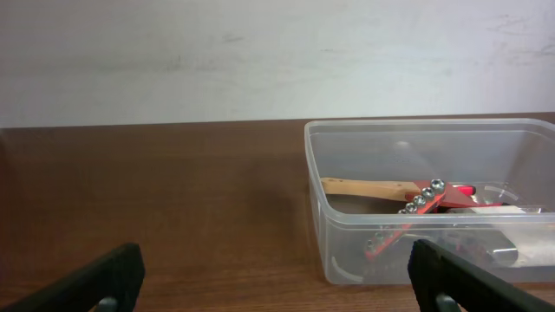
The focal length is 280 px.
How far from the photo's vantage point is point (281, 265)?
11.55 inches

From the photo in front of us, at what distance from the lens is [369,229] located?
213mm

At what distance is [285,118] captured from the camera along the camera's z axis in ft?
2.062

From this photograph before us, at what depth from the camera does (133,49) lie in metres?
0.537

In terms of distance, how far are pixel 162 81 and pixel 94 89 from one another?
139 millimetres

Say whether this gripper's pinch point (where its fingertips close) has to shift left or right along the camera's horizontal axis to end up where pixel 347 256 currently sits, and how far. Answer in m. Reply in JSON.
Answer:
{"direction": "right", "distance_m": 0.060}

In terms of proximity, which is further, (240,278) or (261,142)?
(261,142)

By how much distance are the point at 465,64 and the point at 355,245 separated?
56.6 centimetres

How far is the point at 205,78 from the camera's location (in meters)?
0.574

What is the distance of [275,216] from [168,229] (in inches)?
5.14

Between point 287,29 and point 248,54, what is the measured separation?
88 mm

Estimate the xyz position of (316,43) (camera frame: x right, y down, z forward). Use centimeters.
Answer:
(7.6, -22.3, 55.5)

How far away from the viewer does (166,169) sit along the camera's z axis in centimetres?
45.5

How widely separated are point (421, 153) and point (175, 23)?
0.478 metres

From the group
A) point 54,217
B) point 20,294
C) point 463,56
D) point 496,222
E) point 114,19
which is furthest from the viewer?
point 463,56

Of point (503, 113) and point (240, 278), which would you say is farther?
point (503, 113)

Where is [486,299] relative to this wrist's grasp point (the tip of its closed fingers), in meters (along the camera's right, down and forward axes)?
(0.048, -0.002, -0.033)

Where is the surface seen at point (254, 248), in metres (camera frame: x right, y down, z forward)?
(-0.026, 0.102, 0.313)

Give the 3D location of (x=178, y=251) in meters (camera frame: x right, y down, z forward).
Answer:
(-0.110, 0.105, 0.309)

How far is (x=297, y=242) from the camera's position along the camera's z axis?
320 mm

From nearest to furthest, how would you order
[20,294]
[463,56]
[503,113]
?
[20,294] < [463,56] < [503,113]

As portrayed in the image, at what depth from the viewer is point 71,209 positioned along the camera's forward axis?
37.2cm

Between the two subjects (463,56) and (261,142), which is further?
(463,56)

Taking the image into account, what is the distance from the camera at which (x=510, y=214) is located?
0.219 meters

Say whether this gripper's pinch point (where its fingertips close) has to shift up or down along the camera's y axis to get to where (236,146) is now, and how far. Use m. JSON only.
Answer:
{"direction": "up", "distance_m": 0.052}

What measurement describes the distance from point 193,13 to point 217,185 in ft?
1.080

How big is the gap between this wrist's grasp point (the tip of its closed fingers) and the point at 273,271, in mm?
209
